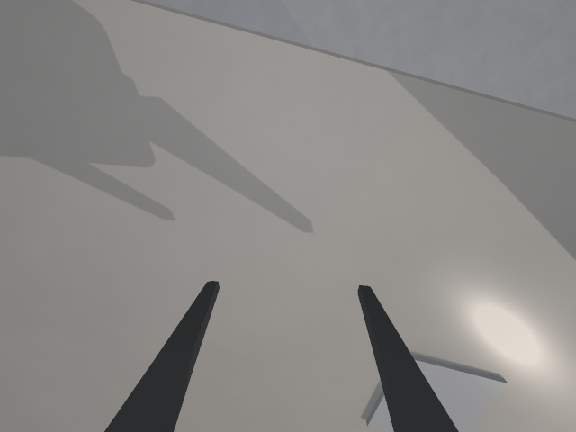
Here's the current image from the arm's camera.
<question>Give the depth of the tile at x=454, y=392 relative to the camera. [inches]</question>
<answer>6.4 inches</answer>
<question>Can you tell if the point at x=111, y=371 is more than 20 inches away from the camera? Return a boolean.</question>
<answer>false</answer>
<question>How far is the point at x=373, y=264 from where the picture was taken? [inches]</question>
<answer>5.6 inches</answer>
